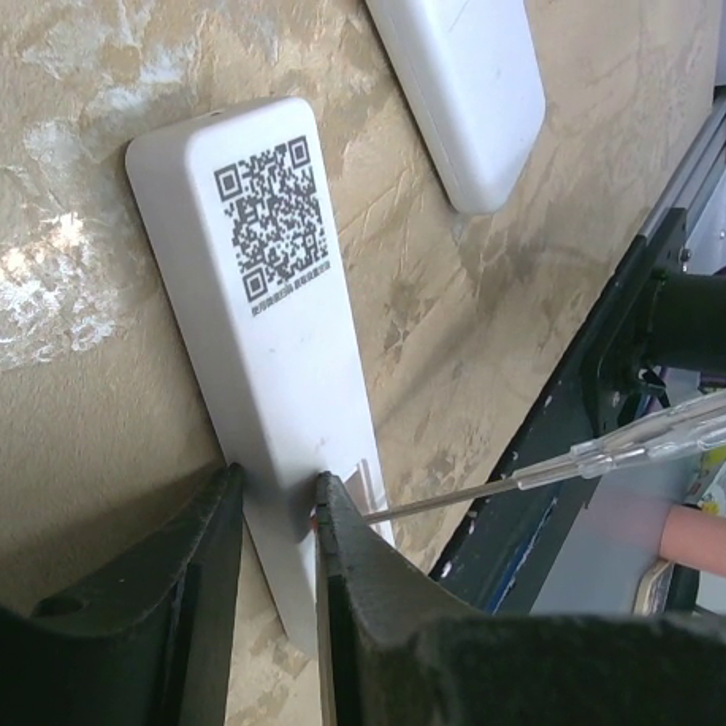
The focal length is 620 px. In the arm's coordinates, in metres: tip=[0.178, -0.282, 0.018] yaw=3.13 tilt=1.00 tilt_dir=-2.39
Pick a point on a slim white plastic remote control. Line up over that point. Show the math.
Slim white plastic remote control: pixel (271, 303)
Where the gripper would land: (277, 487)
Error right in the image ≈ -0.012 m
Error up in the image ≈ 0.045 m
Image right, in the arm's axes = (cos(yaw), sin(yaw)) = (cos(3.13), sin(3.13)) = (-1.000, 0.012)
Image up, in the arm's axes = (-sin(yaw), cos(yaw)) = (-0.012, -1.000)
Move = error right × image right + error up × image up = -0.012 × (-1.000, 0.012) + 0.045 × (-0.012, -1.000) = (0.011, -0.045) m
New position = tip + move = (0.178, -0.282) + (0.011, -0.045) = (0.189, -0.327) m
Distance to move = √(0.011² + (-0.045)²) = 0.046 m
Lined up already (within 0.02 m)? 0.046 ≥ 0.02, so no
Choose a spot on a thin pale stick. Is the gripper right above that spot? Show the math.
Thin pale stick: pixel (682, 431)
Where the gripper would land: (277, 487)
Error right in the image ≈ 0.059 m
Error up in the image ≈ 0.016 m
Image right, in the arm's axes = (cos(yaw), sin(yaw)) = (cos(3.13), sin(3.13)) = (-1.000, 0.012)
Image up, in the arm's axes = (-sin(yaw), cos(yaw)) = (-0.012, -1.000)
Move = error right × image right + error up × image up = 0.059 × (-1.000, 0.012) + 0.016 × (-0.012, -1.000) = (-0.059, -0.015) m
New position = tip + move = (0.178, -0.282) + (-0.059, -0.015) = (0.119, -0.297) m
Distance to move = √((-0.059)² + (-0.015)²) = 0.061 m
Lined up (within 0.02 m)? 0.061 ≥ 0.02, so no
